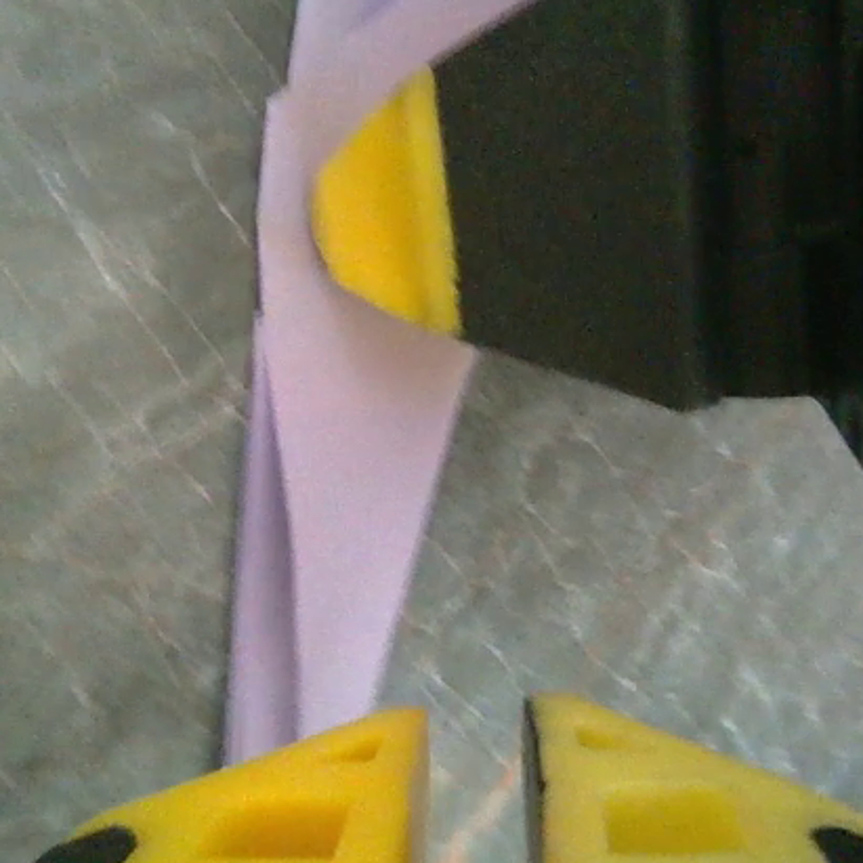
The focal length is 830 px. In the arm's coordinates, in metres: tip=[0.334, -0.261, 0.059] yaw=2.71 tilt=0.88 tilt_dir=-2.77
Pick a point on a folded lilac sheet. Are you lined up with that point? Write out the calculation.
Folded lilac sheet: at (334, 498)
Spot straight below the gripper: (297, 689)
Gap right in the image ≈ 0.005 m
Gap up in the image ≈ 0.029 m
Image right, in the arm's axes = (cos(yaw), sin(yaw)) = (cos(2.71), sin(2.71)) = (-0.908, 0.418)
Image up, in the arm's axes = (-sin(yaw), cos(yaw)) = (-0.418, -0.908)
Move = gap right * image right + gap up * image up = 0.005 * (-0.908, 0.418) + 0.029 * (-0.418, -0.908) = (-0.017, -0.024) m
Target = tip + move = (0.334, -0.261) + (-0.017, -0.024) = (0.317, -0.285) m
Length of the move = sqrt((-0.017)^2 + (-0.024)^2) = 0.029 m
Lined up (within 0.02 m)? 0.029 >= 0.02, so no
